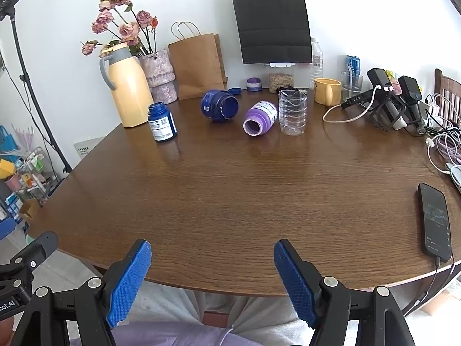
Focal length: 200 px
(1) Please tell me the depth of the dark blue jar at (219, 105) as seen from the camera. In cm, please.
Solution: 48.1
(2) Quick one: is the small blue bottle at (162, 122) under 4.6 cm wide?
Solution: No.
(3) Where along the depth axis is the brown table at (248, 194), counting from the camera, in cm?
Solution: 31.3
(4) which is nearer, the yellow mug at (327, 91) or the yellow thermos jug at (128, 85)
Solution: yellow mug
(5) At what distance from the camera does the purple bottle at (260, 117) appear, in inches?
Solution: 16.0
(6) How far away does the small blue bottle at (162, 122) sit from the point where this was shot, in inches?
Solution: 18.7
